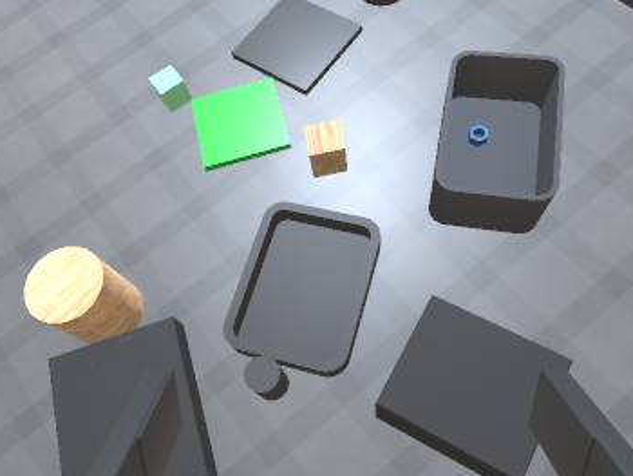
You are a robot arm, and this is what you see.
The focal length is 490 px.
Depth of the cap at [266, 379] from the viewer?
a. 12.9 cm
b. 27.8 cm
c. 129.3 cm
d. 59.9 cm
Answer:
b
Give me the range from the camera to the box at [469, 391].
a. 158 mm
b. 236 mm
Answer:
b
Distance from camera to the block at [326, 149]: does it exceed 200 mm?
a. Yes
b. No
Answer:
a
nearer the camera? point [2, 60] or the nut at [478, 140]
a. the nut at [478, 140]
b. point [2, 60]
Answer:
a
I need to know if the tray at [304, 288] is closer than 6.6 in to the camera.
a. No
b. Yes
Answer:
a
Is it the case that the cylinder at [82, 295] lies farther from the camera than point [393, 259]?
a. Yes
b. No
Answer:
b
